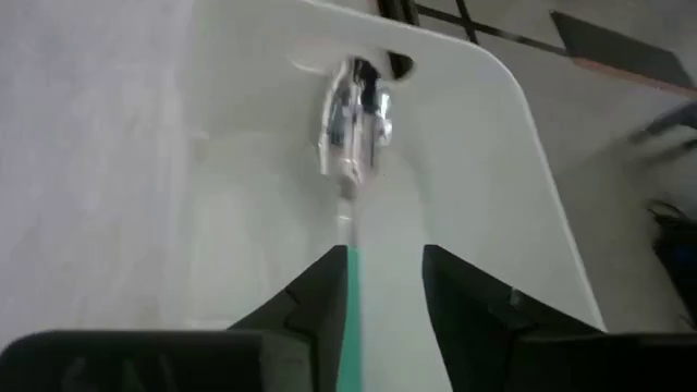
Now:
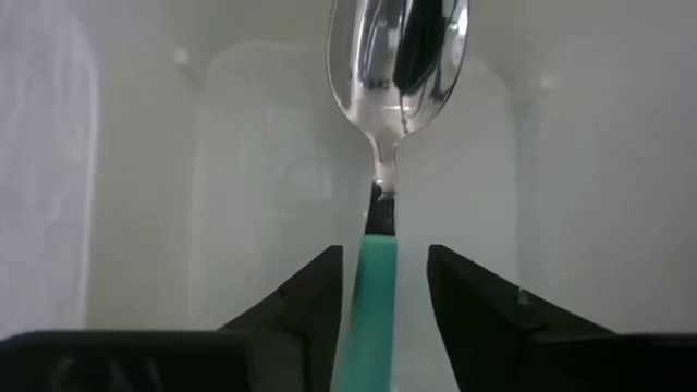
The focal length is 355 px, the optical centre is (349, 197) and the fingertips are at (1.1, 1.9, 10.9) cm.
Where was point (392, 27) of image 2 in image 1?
[345, 106]
